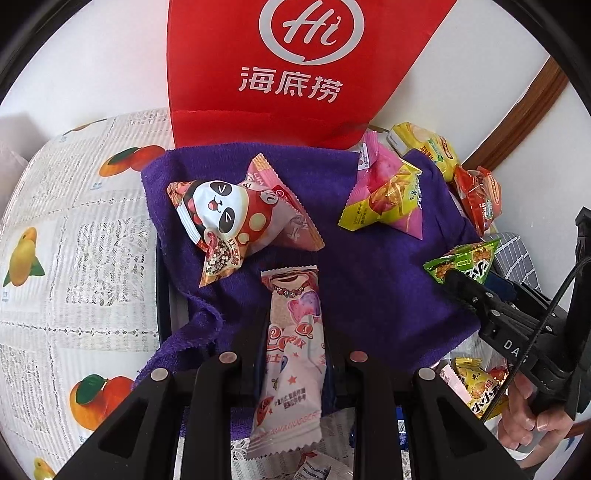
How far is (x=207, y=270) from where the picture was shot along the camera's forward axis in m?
0.125

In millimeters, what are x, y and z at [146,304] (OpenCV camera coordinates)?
(-103, 34, 134)

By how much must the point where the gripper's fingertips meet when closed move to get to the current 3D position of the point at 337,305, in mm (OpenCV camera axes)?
(35, 3, 40)

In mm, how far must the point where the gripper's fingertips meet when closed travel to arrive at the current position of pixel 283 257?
56

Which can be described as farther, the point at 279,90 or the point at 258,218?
the point at 279,90

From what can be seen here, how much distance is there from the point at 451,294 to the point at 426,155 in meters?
0.209

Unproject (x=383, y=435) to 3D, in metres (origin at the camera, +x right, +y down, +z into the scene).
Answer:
(0.023, 0.045, 0.041)

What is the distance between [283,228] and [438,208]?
0.240m

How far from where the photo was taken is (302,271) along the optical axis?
4.76 inches

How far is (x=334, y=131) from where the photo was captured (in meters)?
0.230

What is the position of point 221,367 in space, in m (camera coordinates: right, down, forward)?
(-0.024, 0.038, 0.068)

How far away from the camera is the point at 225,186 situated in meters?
0.124

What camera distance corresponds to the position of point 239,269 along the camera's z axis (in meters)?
0.160

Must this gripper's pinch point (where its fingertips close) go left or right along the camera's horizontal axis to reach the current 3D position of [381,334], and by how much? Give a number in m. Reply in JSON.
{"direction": "right", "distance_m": 0.072}

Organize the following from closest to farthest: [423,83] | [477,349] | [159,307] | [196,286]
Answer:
[159,307]
[196,286]
[477,349]
[423,83]

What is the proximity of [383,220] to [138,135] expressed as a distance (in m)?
0.299

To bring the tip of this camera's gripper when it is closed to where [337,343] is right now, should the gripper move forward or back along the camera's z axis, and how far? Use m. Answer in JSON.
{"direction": "back", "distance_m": 0.046}

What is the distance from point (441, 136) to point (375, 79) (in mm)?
357

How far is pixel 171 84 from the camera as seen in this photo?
0.134 metres

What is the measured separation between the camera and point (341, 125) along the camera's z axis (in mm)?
222

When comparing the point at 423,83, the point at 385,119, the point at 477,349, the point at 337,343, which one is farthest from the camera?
the point at 385,119

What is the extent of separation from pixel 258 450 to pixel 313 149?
0.739 feet

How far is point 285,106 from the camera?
0.613 feet

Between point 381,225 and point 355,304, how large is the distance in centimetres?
9.3

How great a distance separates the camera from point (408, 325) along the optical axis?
179 millimetres

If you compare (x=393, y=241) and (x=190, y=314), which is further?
(x=393, y=241)
